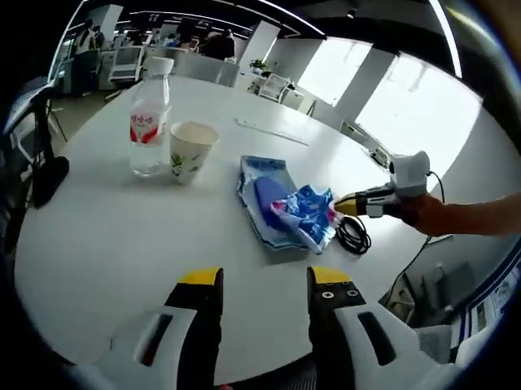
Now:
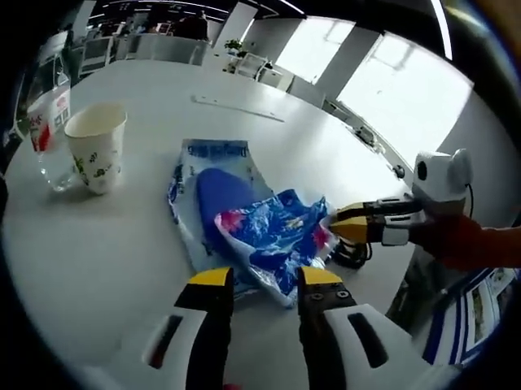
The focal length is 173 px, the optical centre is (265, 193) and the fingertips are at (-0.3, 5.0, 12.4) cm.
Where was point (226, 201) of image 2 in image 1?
[273, 197]
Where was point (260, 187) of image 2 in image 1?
[294, 191]
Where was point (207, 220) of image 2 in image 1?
[264, 208]
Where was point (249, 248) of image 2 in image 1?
[297, 218]
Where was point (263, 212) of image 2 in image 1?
[294, 201]
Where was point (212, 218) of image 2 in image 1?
[267, 206]
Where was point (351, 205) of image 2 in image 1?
[348, 195]
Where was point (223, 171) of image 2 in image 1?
[270, 179]
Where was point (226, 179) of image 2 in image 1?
[273, 184]
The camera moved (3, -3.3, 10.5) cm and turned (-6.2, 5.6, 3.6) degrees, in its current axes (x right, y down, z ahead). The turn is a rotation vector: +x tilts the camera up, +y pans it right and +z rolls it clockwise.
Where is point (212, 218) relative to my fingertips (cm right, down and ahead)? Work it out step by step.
In image 1: (267, 206)
Lens distortion: too large to triangulate
Depth ≈ 16.9 cm
Right of the camera ≈ -5.5 cm
Down from the camera ≈ 2.5 cm
From the fingertips = (right, down, depth) - fingertips = (-5.5, 2.5, 16.9) - (-0.3, 5.0, 12.4) = (-5.2, -2.5, 4.5) cm
Would closing now pinch that exact spot? no
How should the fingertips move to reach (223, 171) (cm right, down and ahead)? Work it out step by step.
In image 1: (270, 179)
Lens distortion: small
With the camera's turn undone = (270, 179) rotated by (6.2, -5.6, -3.6) degrees = (252, 160)
Parallax in x = 252 - 223 = 29 px
Pixels from centre = 252 - 265 = -13 px
Depth = (focal length × move right - pixels from centre × move ahead) / parallax = (173 × 3 - (-13) × 10.5) / 29 = (519 - (-136.5)) / 29 = 655.5 / 29 = 22.6 cm
Right of the camera ≈ -5.7 cm
Down from the camera ≈ -3.1 cm
From the fingertips = (right, down, depth) - fingertips = (-5.7, -3.1, 22.6) - (-0.3, 5.0, 12.4) = (-5.4, -8.1, 10.2) cm
Would closing now pinch that exact spot? no
